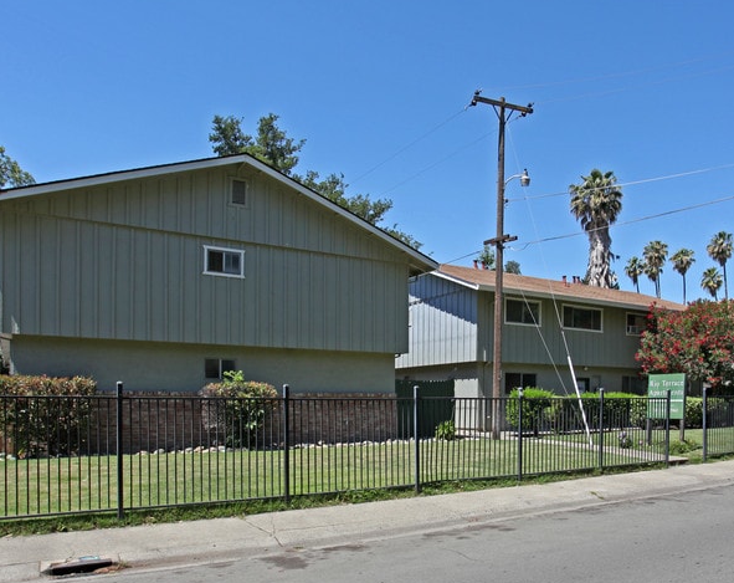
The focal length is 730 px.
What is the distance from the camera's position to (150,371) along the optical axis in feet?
64.7

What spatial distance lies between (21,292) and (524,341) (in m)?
17.5

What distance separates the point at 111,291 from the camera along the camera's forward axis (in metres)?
18.9

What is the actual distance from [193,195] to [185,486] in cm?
1118

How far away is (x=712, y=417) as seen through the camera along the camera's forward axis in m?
18.0

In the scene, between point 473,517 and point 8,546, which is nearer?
point 8,546

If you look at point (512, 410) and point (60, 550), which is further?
point (512, 410)

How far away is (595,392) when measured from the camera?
29.2 meters

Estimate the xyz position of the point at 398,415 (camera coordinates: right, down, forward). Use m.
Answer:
(0.51, 2.04, 11.92)

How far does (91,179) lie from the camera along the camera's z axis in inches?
728

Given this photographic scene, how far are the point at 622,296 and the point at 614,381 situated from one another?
14.9 ft

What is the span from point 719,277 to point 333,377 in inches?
2365

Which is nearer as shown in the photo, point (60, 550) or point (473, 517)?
point (60, 550)

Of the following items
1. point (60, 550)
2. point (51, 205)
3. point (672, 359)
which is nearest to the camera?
point (60, 550)

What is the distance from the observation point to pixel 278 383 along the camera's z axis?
21.3 metres

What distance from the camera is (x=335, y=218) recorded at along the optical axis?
874 inches

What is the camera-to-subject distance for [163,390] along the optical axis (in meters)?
19.6

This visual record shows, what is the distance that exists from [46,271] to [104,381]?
10.2ft

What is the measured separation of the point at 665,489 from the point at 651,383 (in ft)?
13.7

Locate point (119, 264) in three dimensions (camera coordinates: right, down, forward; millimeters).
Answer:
(-6278, -688, 19090)

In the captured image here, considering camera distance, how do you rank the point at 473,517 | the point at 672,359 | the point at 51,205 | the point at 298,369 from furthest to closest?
the point at 672,359, the point at 298,369, the point at 51,205, the point at 473,517

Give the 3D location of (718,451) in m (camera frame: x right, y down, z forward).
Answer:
(8.62, 3.93, 17.34)

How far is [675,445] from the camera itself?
1747cm
